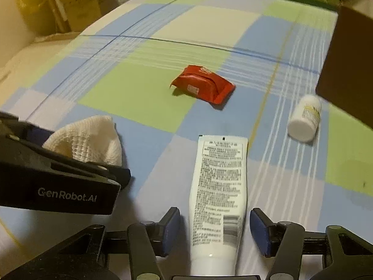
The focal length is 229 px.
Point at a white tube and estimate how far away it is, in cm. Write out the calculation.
Location: (218, 191)
Edges: (189, 204), (246, 206)
Span in the image = √((246 - 189)² + (206 - 204)²) = 57 px
Physical span ≈ 4.2 cm
Depth = focal length × physical span / span in the image = 229 × 4.2 / 57 = 16.9 cm
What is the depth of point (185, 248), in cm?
15.7
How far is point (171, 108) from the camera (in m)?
0.236
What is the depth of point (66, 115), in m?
0.236
